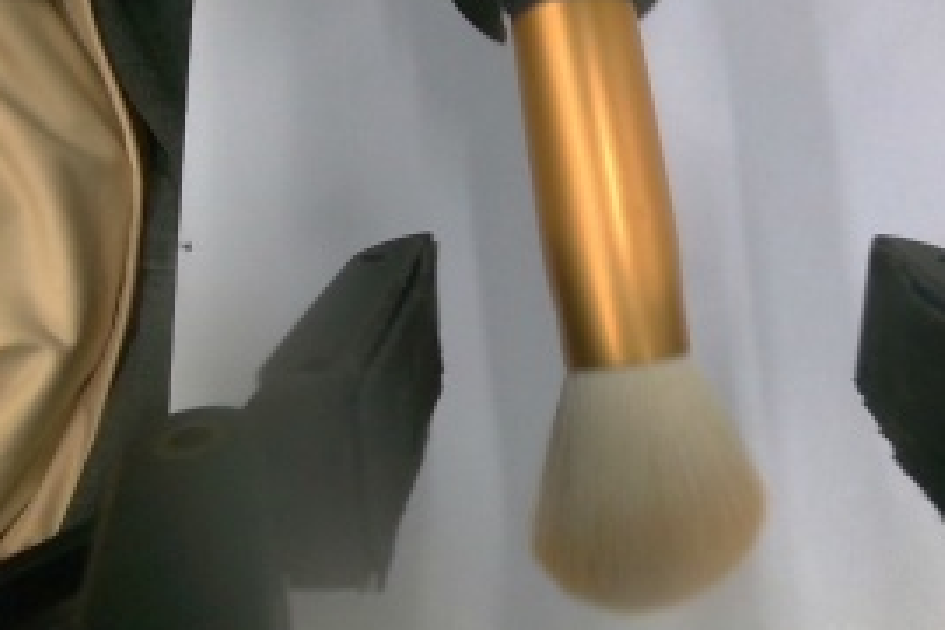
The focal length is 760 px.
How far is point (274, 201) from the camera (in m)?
0.171
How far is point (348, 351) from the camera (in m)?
0.072
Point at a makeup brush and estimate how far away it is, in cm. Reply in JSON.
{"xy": [649, 516], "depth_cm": 9.0}
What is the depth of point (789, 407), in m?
0.160
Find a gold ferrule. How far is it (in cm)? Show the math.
Location: (603, 197)
Opposite edges: (537, 190), (662, 171)
Span in the image = √((662 - 537)² + (190 - 171)²) = 126 px
Actual span ≈ 1.6 cm
Depth = focal length · actual span / span in the image = 760 · 1.6 / 126 = 9.7 cm
